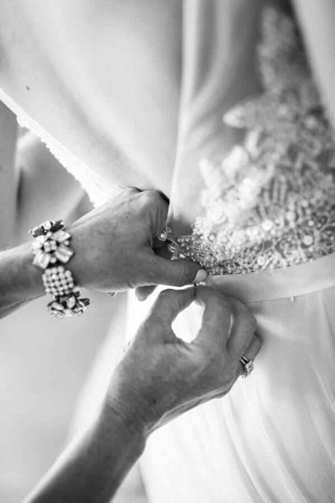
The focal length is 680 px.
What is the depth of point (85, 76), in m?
0.46
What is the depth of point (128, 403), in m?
0.45
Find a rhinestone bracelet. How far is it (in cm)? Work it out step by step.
Location: (55, 268)
Opposite edges: (45, 222), (69, 315)
Size in the image = sqrt((69 - 45)^2 + (315 - 222)^2) = 96 px
Actual size ≈ 6.8 cm
Depth = focal length * actual size / size in the image = 680 * 6.8 / 96 = 48.2 cm
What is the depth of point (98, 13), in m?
0.43
